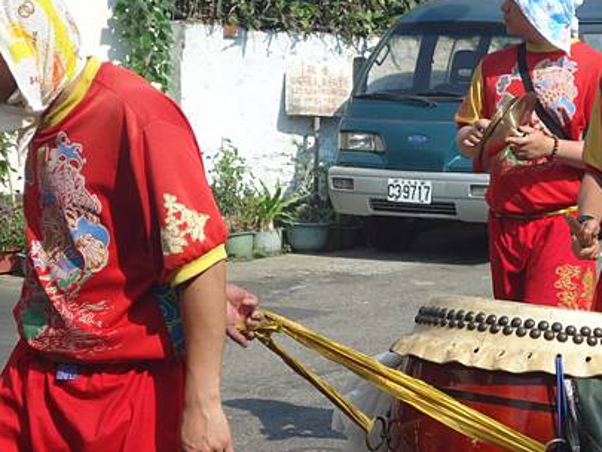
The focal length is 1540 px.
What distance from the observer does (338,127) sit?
1385 centimetres

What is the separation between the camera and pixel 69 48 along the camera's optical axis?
3147 mm

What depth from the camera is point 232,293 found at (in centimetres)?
354

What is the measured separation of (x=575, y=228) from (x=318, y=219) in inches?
352

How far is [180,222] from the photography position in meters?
3.05

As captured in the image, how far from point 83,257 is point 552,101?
298 centimetres

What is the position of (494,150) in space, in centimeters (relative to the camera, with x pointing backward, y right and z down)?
(-549, 69, -27)

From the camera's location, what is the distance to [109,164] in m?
3.16

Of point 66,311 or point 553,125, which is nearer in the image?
point 66,311

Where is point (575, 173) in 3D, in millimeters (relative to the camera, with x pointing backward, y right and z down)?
(-5594, 1001, -192)

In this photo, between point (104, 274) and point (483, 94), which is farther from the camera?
point (483, 94)

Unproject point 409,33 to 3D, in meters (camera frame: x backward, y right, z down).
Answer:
(-12.90, 0.91, -1.61)

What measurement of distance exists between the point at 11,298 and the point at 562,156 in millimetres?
5676

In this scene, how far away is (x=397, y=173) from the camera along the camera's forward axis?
12.4 m

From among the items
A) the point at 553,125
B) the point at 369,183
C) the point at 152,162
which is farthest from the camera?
the point at 369,183

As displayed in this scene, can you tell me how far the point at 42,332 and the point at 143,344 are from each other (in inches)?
8.9

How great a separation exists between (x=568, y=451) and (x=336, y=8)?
10853mm

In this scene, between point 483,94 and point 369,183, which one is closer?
point 483,94

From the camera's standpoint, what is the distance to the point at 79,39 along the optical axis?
3210 millimetres

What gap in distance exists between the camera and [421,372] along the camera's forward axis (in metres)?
3.77

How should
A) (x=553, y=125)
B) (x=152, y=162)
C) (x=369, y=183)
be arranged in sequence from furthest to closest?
(x=369, y=183) > (x=553, y=125) > (x=152, y=162)

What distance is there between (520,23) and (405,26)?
721cm

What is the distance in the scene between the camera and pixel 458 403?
3.58 meters
